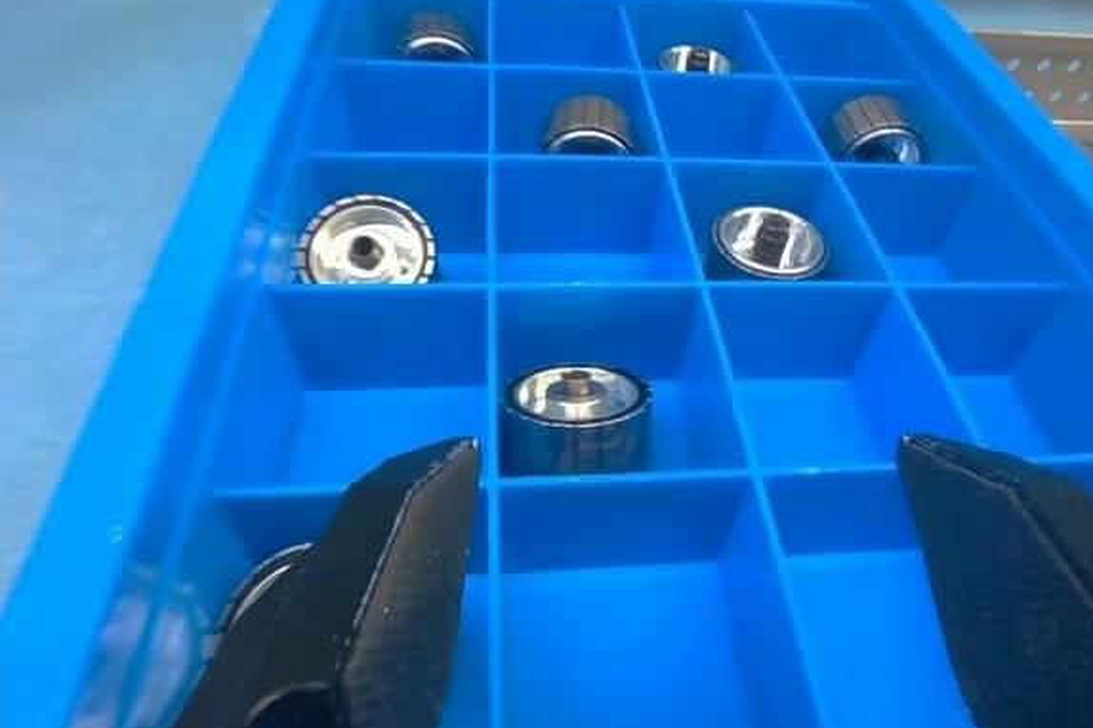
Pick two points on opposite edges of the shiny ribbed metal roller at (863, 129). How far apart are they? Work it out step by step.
Physical span ~ 2.9 cm
Edges: (828, 129), (914, 129)
Span in the image = 914 - 828 = 86 px
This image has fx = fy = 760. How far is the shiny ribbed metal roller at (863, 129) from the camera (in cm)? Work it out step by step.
Depth = focal length * physical span / span in the image = 760 * 2.9 / 86 = 25.6 cm
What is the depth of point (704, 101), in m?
0.265
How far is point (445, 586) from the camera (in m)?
0.088
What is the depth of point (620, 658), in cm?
15.5
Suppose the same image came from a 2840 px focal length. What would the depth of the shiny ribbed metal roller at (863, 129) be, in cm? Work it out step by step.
Depth = focal length * physical span / span in the image = 2840 * 2.9 / 86 = 95.8 cm
